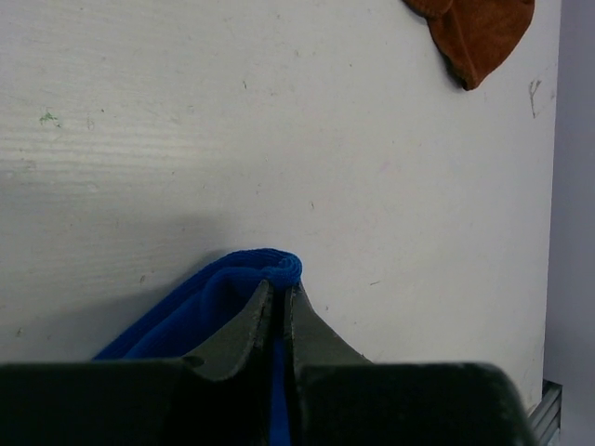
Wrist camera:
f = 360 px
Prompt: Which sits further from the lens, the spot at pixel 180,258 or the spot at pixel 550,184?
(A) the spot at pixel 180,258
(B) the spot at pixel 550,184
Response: (B) the spot at pixel 550,184

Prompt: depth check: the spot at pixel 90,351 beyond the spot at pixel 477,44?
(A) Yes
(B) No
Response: (B) No

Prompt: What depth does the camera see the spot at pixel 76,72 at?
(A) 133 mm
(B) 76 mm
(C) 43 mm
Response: (A) 133 mm

